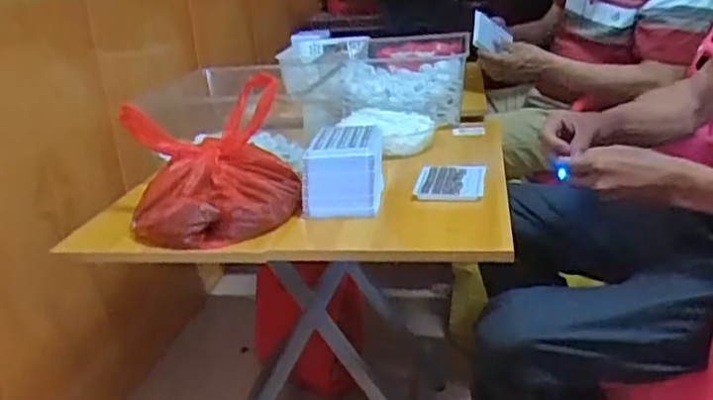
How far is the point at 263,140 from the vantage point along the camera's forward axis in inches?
46.98

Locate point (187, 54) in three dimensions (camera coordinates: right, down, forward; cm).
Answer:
(-48.5, -41.7, 190.2)

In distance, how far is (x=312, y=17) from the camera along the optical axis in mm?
2768

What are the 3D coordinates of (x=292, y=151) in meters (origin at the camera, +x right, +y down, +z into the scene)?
(-0.108, -0.081, 1.117)

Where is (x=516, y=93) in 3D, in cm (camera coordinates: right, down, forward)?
(39.6, -26.4, 163.9)

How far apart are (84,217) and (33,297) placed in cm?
17.6

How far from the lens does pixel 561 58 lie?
1.409 metres

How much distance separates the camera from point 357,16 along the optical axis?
2515 mm

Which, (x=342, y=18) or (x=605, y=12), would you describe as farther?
(x=342, y=18)

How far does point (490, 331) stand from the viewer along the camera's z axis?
0.774 meters

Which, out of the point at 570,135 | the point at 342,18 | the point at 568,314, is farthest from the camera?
the point at 342,18

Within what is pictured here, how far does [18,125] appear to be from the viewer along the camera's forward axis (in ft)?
3.852

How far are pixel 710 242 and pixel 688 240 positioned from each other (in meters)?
0.031

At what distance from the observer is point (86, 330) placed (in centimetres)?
129.4

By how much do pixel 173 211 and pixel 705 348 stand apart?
26.43 inches

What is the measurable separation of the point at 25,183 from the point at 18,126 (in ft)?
0.336

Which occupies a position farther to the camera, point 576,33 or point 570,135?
point 576,33

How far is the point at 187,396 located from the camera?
1.422 m

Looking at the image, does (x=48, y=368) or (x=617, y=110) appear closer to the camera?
(x=617, y=110)

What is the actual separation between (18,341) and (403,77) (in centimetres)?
92.3

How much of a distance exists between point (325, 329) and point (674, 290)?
0.525 metres

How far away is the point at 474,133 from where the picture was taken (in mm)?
1265

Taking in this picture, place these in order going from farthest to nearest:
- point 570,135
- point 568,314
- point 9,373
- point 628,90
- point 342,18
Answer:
1. point 342,18
2. point 628,90
3. point 9,373
4. point 570,135
5. point 568,314
